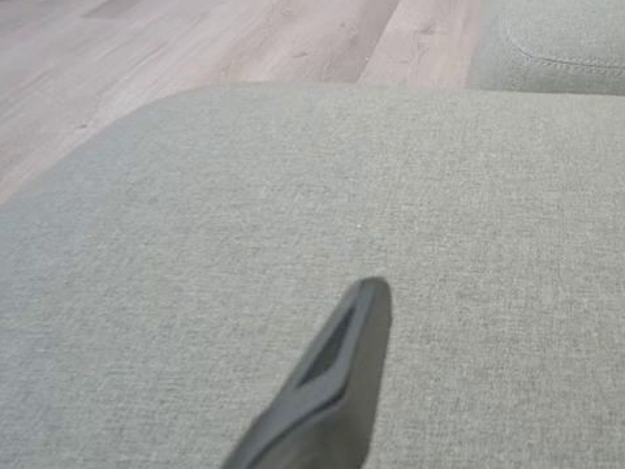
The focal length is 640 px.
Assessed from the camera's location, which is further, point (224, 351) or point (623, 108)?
point (623, 108)

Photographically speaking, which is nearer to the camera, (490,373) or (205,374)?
(490,373)

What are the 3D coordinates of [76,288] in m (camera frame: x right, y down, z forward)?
(-0.091, 0.022, 0.293)

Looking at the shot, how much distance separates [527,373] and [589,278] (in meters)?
0.054

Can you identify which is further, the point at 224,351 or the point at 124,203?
the point at 124,203

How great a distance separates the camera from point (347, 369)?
0.283ft

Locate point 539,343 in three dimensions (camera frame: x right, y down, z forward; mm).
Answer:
(78, 39, 212)

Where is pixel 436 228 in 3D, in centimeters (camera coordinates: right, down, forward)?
(5.3, -0.3, 27.7)

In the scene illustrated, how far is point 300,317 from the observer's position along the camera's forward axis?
0.248m

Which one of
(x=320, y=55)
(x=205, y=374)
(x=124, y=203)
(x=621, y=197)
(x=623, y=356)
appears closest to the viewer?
(x=623, y=356)

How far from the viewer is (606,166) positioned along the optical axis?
0.978ft

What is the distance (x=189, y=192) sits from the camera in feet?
1.114

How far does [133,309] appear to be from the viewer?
274 mm

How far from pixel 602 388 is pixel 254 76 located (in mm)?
1250

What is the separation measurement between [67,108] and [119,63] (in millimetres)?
205

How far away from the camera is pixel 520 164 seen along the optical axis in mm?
310

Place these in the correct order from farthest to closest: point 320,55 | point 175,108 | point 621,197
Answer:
1. point 320,55
2. point 175,108
3. point 621,197

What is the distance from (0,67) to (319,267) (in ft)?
4.690

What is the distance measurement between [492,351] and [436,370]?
0.068 ft

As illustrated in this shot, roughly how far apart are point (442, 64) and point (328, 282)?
1.179m

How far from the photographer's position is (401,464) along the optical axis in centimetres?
19.0

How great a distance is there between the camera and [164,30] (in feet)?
5.304

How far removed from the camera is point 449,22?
1.547 meters
